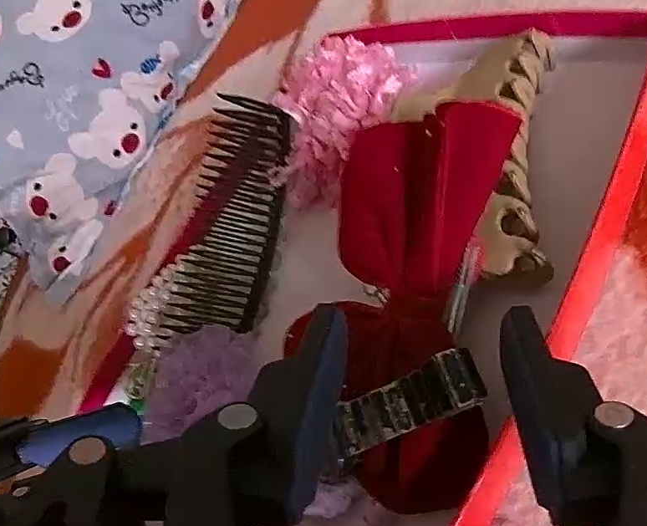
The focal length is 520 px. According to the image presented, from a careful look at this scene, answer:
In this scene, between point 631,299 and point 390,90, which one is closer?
point 631,299

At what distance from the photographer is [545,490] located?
7.5cm

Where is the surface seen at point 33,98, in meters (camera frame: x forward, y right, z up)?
(0.390, -0.264, 0.132)

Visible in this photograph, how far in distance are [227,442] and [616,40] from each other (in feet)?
0.66

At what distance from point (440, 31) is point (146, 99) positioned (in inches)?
12.11

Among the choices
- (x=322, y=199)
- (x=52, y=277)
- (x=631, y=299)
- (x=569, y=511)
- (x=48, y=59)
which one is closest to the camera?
(x=569, y=511)

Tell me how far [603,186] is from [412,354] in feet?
0.30

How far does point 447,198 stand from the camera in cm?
14.0

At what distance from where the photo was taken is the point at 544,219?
17.2cm

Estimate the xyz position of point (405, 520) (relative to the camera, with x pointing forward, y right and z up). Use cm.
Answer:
(14.8, 2.2, -8.2)

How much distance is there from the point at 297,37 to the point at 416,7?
0.12 metres

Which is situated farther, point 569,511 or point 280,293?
point 280,293

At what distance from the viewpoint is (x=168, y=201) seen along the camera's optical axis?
386 mm

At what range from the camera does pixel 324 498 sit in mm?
164

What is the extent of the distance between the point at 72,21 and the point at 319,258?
345 mm

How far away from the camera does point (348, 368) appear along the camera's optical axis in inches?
6.58

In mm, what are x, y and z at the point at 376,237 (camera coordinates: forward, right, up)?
(170, 18, 9)

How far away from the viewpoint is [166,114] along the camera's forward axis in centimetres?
47.7

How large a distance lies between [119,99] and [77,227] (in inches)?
4.75

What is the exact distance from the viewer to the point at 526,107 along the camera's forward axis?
181 mm

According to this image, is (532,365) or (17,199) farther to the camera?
(17,199)

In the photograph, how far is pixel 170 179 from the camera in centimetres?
40.4

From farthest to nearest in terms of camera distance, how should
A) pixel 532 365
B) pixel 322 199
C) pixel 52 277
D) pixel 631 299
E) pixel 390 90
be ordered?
pixel 52 277 → pixel 322 199 → pixel 390 90 → pixel 631 299 → pixel 532 365
